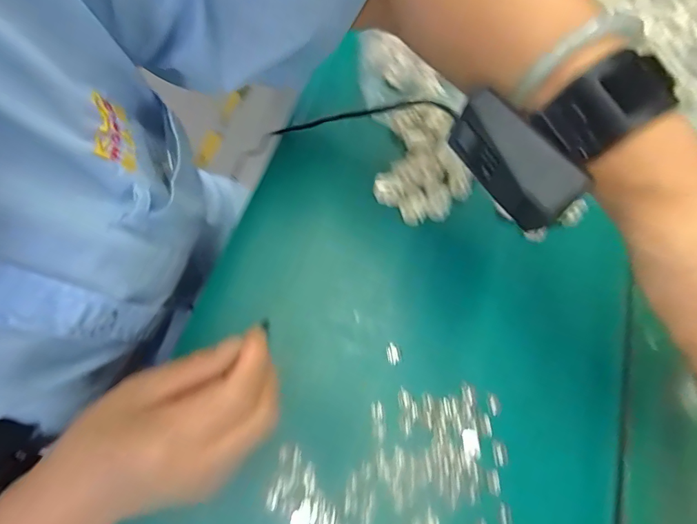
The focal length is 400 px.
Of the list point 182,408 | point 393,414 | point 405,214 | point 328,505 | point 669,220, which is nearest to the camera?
point 669,220

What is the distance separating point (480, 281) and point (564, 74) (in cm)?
16.6

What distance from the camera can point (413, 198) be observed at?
1.013 feet

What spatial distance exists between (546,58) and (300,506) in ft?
0.902

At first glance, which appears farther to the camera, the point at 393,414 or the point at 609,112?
the point at 393,414

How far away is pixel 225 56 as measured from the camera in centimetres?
21.9

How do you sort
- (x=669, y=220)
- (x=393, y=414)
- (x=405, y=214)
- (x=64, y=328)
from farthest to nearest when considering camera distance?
(x=405, y=214), (x=393, y=414), (x=64, y=328), (x=669, y=220)

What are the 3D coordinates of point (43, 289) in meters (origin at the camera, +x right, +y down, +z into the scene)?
(-0.153, 0.014, 0.198)

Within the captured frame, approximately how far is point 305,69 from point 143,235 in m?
0.147

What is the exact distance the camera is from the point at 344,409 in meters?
0.265

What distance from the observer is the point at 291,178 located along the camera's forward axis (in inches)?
13.65

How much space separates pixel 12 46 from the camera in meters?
0.152

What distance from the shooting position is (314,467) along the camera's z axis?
0.249m

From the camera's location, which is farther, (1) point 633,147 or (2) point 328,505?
(2) point 328,505

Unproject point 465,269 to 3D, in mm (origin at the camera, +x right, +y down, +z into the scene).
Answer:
(92, 6, 314)

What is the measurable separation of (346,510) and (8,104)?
0.267 m

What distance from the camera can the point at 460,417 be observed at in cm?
26.8

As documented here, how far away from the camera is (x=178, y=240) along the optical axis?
0.267 meters

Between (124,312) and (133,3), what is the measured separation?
0.559ft

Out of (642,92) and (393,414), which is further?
(393,414)

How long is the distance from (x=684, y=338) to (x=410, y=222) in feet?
0.599

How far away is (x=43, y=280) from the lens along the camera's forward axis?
0.196 metres

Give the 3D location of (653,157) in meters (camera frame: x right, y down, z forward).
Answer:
(0.128, -0.044, 0.166)
